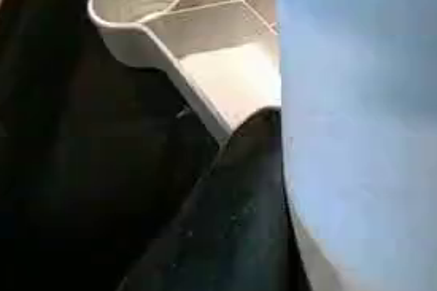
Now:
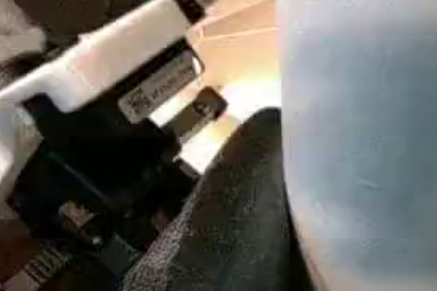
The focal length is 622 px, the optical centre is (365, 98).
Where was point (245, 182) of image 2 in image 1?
on the gripper
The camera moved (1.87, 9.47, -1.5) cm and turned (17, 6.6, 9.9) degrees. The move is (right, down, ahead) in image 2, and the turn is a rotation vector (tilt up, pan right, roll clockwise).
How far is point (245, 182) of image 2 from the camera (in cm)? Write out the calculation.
Match in image 1: it moves with the camera, so can't triangulate
Depth by eye: about 7.0 cm
